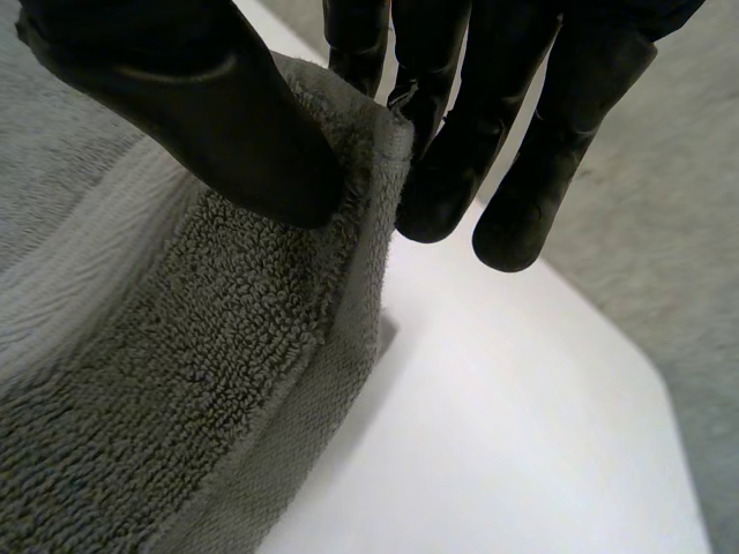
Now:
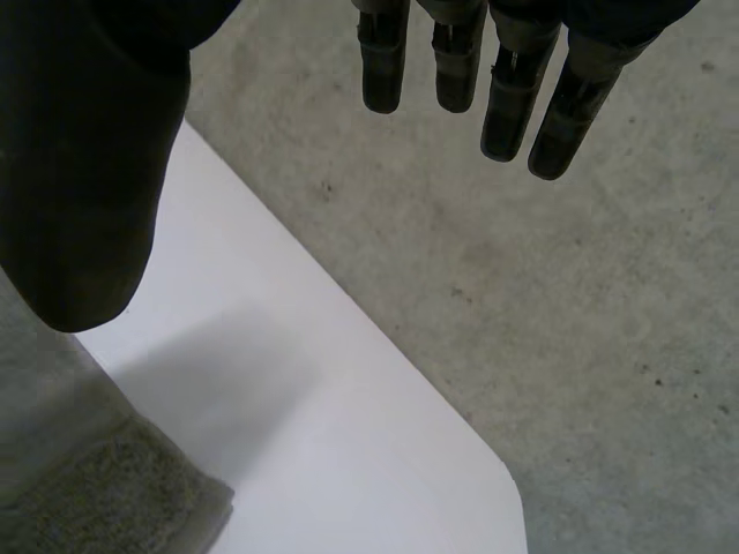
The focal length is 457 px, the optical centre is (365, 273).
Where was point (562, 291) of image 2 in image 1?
[713, 156]
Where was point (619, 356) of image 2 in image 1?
out of view
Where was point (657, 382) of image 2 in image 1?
out of view
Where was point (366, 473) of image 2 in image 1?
[507, 330]
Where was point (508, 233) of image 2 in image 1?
[644, 98]
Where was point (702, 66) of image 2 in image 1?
out of view
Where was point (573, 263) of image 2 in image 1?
[727, 122]
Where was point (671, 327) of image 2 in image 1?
out of view
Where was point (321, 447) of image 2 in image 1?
[463, 302]
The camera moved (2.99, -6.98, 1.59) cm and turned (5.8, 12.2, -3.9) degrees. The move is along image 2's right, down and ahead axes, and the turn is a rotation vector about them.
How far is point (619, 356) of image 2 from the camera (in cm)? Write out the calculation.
Match in image 1: out of view, so can't triangulate
Estimated depth ≈ 52.8 cm
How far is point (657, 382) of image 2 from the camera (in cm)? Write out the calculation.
Match in image 1: out of view, so can't triangulate
Estimated depth ≈ 52.5 cm
